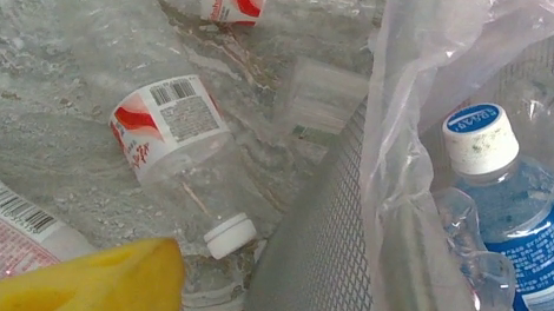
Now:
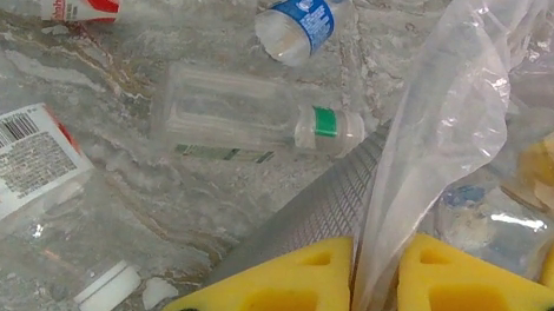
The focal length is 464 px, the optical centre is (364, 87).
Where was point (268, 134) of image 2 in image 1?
hidden
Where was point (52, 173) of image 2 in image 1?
[201, 128]
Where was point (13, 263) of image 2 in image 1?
[161, 204]
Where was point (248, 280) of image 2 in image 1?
on the gripper
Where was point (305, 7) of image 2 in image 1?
hidden
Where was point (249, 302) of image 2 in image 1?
on the gripper
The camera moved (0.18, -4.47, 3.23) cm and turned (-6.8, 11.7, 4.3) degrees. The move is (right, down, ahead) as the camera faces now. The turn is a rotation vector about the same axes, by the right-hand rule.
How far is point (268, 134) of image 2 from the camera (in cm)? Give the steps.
Match in image 1: hidden, so can't triangulate
Depth by eye ≈ 34.5 cm
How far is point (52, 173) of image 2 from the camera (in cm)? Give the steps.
Match in image 1: (201, 128)
Lens distortion: small
Corrected for the turn = (201, 128) rotated by (6.8, -11.7, -4.3) degrees = (88, 91)
Shift in y = 91 - 173 = -82 px
Pixels from centre = 91 - 87 = 4 px
Depth = (focal length × move down - pixels from centre × move ahead) / shift = (464 × (-4.47) - 4 × 3.23) / (-82) = (-2074.08 - 12.92) / (-82) = -2087 / (-82) = 25.5 cm
